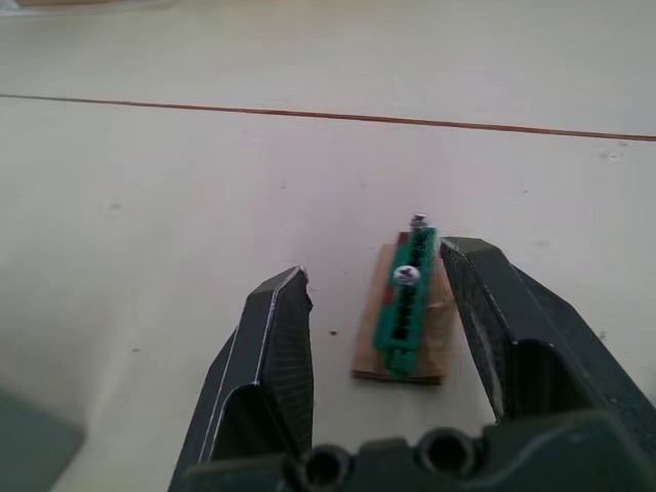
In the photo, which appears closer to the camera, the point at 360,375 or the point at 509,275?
the point at 509,275

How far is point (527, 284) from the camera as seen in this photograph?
0.07 m

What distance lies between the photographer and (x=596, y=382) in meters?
0.06

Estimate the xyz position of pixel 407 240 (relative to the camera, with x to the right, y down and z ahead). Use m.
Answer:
(0.026, -0.002, 0.135)

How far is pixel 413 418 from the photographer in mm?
106

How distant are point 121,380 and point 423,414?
3.58 inches

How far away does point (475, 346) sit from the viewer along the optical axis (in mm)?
78

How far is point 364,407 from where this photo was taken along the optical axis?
0.355 ft

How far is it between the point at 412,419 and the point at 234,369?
61 millimetres

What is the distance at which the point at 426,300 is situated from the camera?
0.12 meters

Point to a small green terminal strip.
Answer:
(403, 302)

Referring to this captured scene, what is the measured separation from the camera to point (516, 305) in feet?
0.21

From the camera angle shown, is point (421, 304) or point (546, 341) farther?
point (421, 304)

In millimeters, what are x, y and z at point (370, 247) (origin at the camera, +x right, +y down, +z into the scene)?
(15, 0, 147)

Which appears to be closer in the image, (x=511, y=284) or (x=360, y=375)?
(x=511, y=284)

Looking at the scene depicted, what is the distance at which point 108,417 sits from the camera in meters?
0.11

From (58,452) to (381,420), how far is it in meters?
0.09

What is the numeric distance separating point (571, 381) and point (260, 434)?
4.9 centimetres
